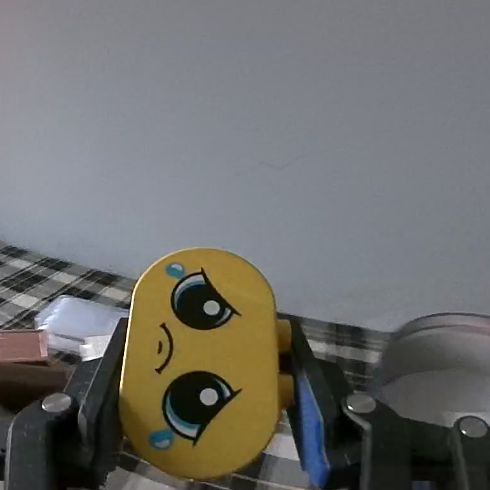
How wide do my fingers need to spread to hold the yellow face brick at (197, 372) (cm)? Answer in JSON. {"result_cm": 3.7}
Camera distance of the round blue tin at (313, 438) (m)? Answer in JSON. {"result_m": 0.071}
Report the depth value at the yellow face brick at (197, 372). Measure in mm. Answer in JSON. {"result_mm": 85}
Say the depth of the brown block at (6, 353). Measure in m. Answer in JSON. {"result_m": 0.232}
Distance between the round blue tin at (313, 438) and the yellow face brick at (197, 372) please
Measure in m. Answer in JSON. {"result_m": 0.030}
